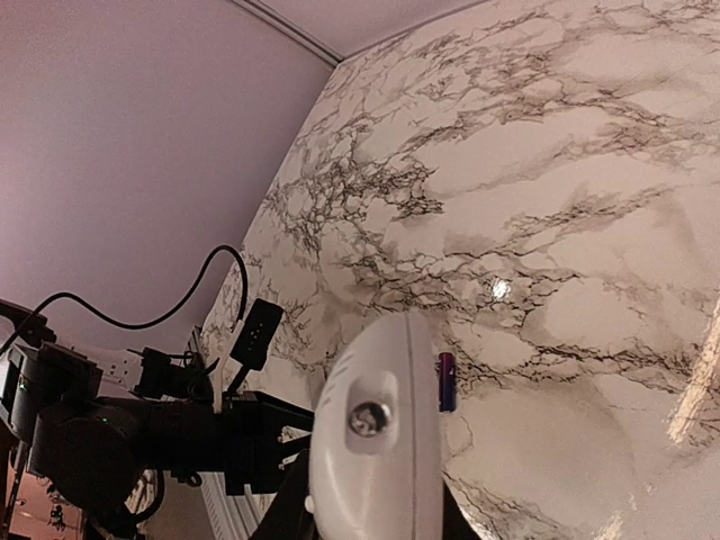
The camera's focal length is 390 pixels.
**Question:** Need depth of pixel [218, 198] from the camera.
**Answer:** 82.5cm

**Question:** Tell me which of pixel [478, 348] and pixel [639, 186] is more distant from the lens.
**Answer:** pixel [478, 348]

**Question:** Depth reading at pixel [369, 296]?
**Answer:** 38.2cm

**Question:** Looking from the camera, how much further away is pixel [317, 75] than pixel [591, 200]?
**Answer:** 64.6cm

**Question:** What is the depth value of pixel [263, 143]?
**Answer:** 84.8cm

